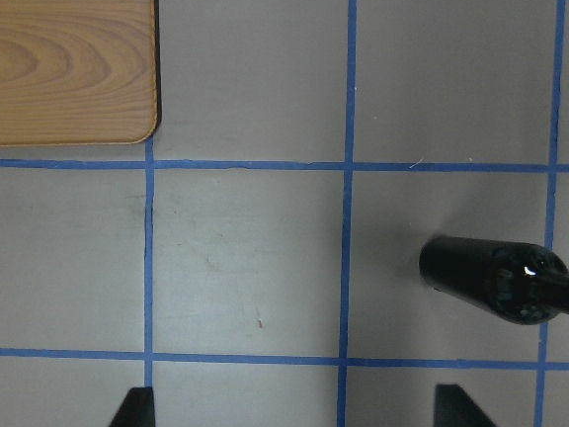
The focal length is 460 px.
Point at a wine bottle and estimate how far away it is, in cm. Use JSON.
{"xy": [517, 280], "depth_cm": 36.9}
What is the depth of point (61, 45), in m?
0.550
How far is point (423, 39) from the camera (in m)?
0.537
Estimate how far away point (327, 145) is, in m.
0.548
